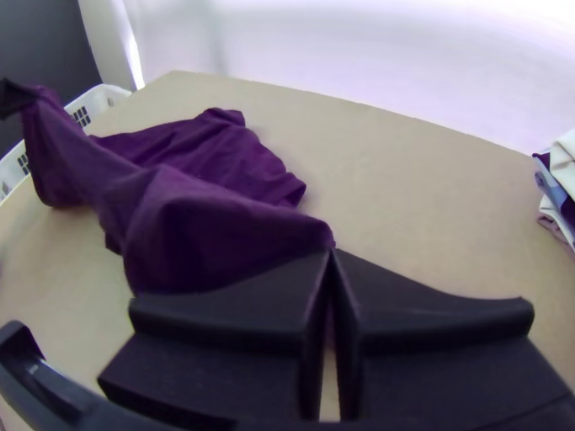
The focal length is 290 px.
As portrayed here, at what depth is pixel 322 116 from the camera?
41.8cm

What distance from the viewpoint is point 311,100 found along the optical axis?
1.497 ft

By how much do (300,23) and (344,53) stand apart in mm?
109

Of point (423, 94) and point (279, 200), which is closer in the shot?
point (279, 200)

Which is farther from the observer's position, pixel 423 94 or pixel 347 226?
pixel 423 94

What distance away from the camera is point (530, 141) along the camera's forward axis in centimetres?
31.6

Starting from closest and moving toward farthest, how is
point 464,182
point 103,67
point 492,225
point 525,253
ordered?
point 525,253, point 492,225, point 464,182, point 103,67

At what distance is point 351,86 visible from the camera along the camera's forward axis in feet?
1.568

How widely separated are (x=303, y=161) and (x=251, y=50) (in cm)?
38.5

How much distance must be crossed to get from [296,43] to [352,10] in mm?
142

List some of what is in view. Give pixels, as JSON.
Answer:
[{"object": "shirt", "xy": [206, 228]}]

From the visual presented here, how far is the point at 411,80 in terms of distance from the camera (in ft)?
1.310

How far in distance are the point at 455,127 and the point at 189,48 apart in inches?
28.50

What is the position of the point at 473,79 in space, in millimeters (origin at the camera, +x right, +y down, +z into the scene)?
(273, -199, 330)

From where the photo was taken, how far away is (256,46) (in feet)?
1.824

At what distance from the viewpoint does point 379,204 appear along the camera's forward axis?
289 millimetres

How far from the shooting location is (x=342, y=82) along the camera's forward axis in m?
0.486

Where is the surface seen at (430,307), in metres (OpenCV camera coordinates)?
(0.024, 0.017, 0.045)
